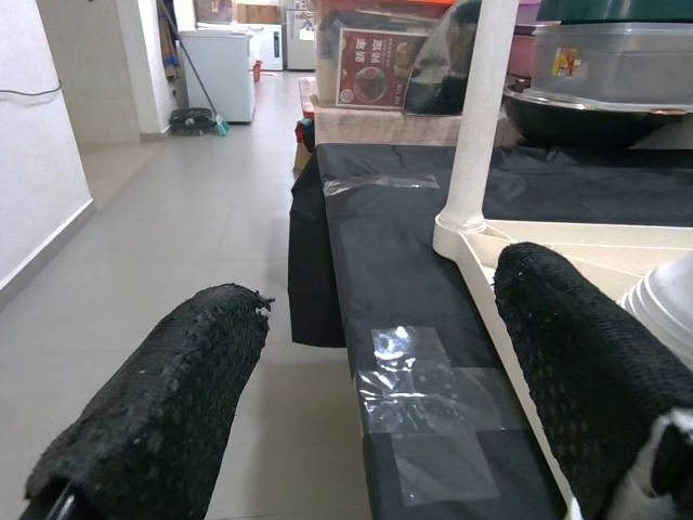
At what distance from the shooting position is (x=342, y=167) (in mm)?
747

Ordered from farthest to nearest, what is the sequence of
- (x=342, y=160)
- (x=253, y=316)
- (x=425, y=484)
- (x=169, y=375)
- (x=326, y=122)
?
1. (x=326, y=122)
2. (x=342, y=160)
3. (x=425, y=484)
4. (x=253, y=316)
5. (x=169, y=375)

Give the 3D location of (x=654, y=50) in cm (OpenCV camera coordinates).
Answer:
(55.1, -38.8, 79.7)

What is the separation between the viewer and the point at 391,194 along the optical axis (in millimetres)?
647

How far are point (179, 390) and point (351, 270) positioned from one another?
39.8cm

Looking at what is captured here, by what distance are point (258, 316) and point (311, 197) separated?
824mm

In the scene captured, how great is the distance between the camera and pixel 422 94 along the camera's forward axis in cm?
113.4

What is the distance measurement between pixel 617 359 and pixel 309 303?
1.01m

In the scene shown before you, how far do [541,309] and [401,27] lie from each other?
3.777ft

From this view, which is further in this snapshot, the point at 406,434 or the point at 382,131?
the point at 382,131

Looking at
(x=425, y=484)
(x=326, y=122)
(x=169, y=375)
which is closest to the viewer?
(x=169, y=375)

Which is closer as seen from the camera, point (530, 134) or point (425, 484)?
point (425, 484)

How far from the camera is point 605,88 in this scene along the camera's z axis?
837 mm

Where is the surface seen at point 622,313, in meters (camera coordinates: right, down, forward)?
(0.045, 0.008, 0.073)

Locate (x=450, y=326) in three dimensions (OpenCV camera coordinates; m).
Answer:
(0.087, 0.056, 0.389)

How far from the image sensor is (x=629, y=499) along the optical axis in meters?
0.06

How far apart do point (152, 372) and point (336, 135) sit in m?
1.15

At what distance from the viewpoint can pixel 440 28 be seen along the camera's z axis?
1071 millimetres

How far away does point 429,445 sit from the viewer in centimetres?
28.2

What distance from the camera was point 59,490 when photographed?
0.172ft

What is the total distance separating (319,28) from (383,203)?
68.7cm

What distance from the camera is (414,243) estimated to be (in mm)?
523

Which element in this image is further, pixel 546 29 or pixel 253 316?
pixel 546 29
